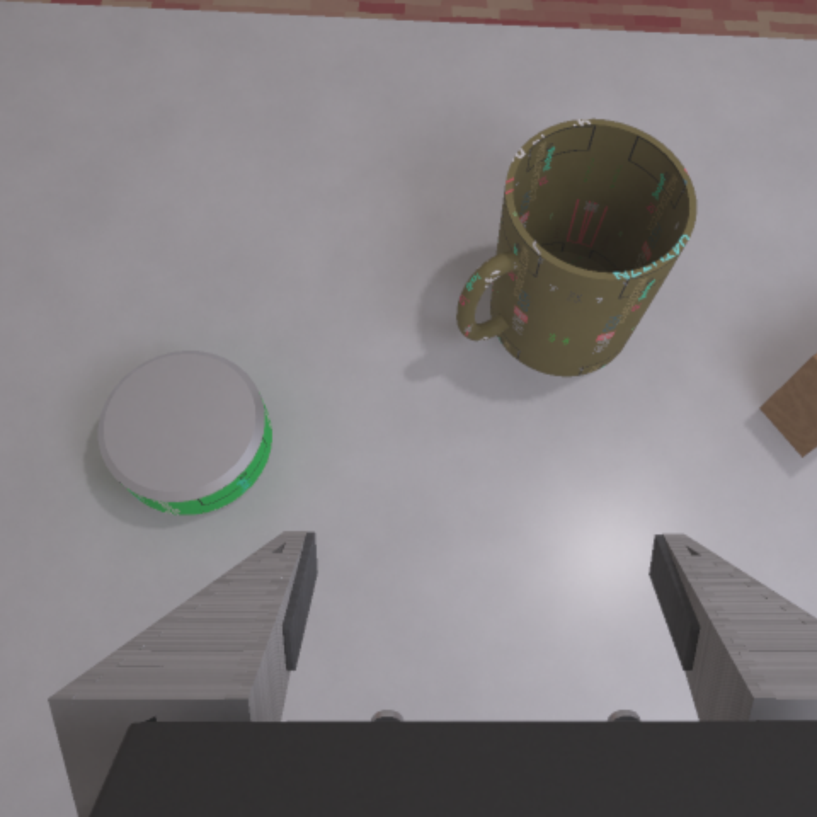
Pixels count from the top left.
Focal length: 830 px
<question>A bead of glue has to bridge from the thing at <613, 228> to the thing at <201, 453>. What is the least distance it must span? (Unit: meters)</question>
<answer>Approximately 0.112 meters.</answer>
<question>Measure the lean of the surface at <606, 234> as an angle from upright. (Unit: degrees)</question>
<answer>Approximately 2°.</answer>
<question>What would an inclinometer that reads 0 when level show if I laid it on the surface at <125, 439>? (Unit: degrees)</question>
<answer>Approximately 0°.</answer>
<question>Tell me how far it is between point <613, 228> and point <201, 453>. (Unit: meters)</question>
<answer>Approximately 0.264 meters.</answer>
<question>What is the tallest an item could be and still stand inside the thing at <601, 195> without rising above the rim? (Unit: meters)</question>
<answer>Approximately 0.112 meters.</answer>
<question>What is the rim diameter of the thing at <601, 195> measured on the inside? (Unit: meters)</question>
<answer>Approximately 0.087 meters.</answer>
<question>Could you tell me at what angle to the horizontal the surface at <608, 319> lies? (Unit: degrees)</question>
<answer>Approximately 88°.</answer>
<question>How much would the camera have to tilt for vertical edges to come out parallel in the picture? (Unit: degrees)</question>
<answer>Approximately 68°.</answer>
